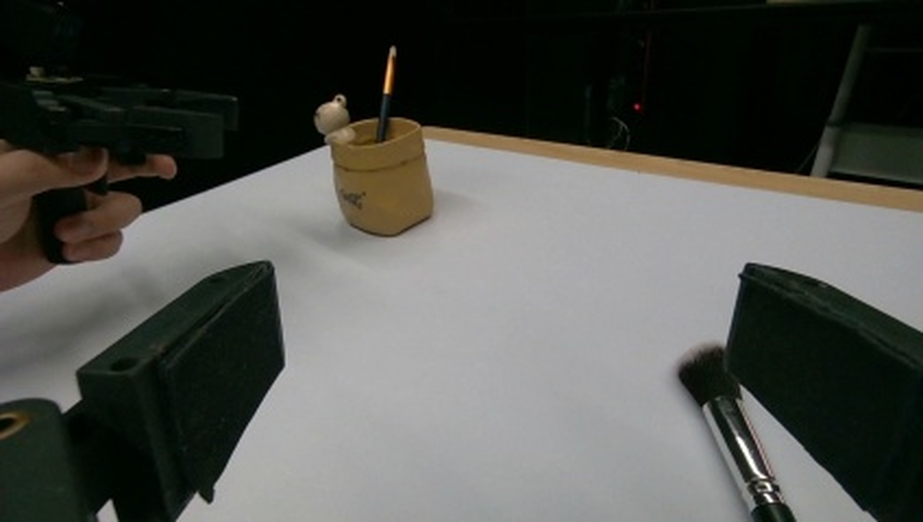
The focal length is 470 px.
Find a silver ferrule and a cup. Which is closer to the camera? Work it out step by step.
Silver ferrule: pixel (728, 423), depth ≈ 18.1 cm
Cup: pixel (382, 185), depth ≈ 36.2 cm
Compare the depths: 18.1 < 36.2
Closer: silver ferrule
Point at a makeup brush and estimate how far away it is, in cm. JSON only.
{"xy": [712, 386], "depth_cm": 19.5}
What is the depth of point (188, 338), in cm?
6.6
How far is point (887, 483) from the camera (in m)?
0.062
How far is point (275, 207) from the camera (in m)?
0.469
